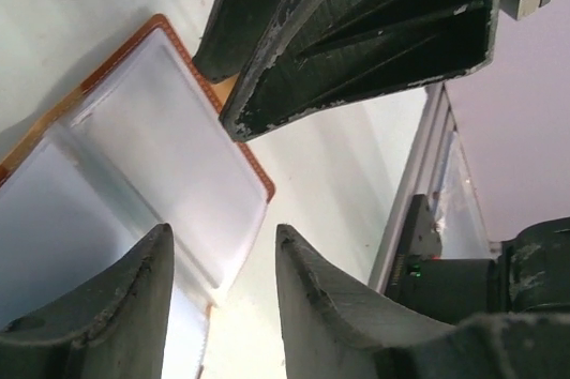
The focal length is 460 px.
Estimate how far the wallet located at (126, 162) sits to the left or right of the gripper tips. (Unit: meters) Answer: 0.034 left
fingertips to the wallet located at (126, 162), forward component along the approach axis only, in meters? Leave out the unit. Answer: 0.026
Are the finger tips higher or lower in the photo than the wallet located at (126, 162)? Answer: lower
